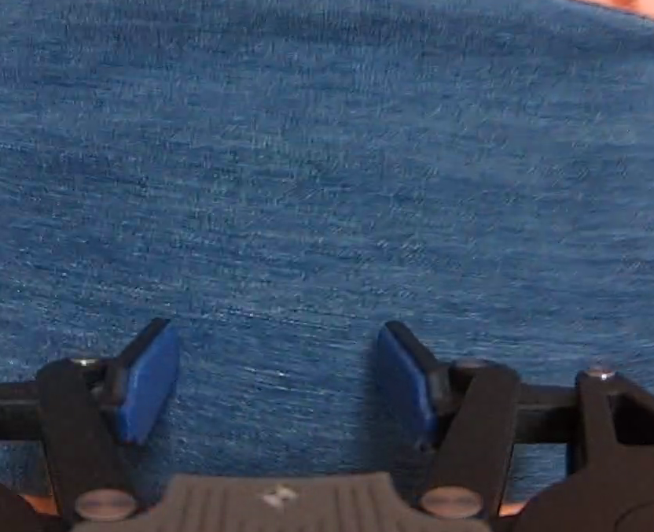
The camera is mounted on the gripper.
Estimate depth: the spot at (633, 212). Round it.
19 centimeters
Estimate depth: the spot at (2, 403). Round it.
8 centimeters
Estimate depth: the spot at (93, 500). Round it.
6 centimeters
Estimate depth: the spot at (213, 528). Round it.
6 centimeters
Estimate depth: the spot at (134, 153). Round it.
18 centimeters
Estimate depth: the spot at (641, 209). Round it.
19 centimeters
